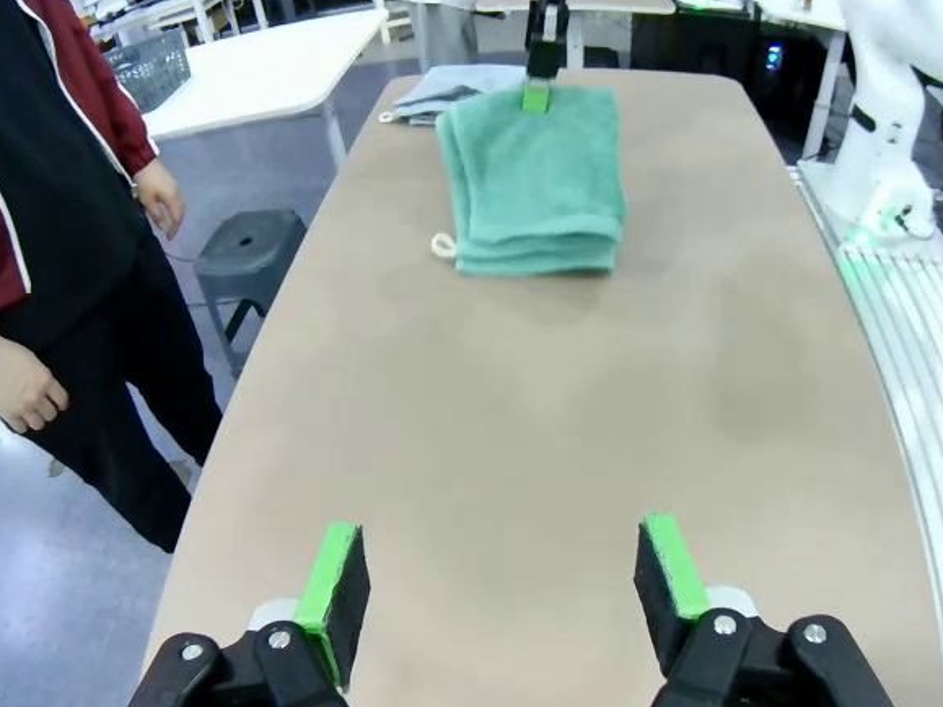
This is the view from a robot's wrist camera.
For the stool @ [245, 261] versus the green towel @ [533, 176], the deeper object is the stool.
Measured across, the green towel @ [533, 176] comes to 16.3 centimeters.
